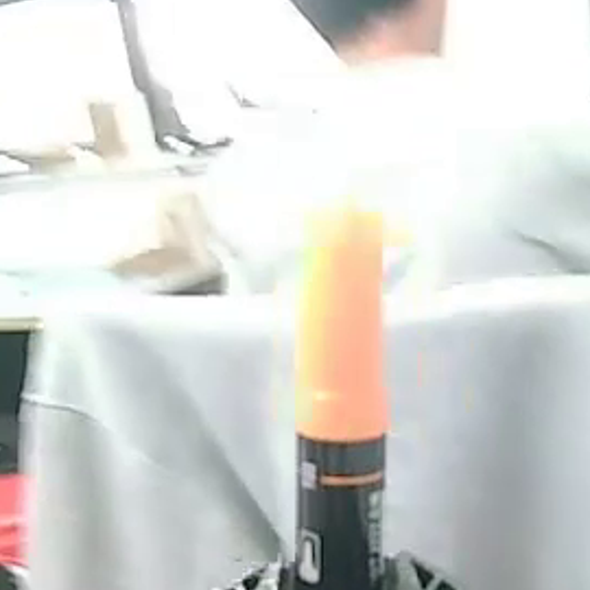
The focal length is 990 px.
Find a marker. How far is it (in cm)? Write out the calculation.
Location: (341, 400)
Opposite edges: (293, 576), (381, 577)
Apparent size = √((381 − 293)² + (577 − 576)²) = 88 px
True size ≈ 1.1 cm
Distance = focal length × true size ÷ apparent size = 990 × 1.1 ÷ 88 = 12.4 cm
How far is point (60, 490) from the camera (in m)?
0.729
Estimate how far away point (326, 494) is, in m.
0.127
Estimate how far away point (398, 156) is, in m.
0.844
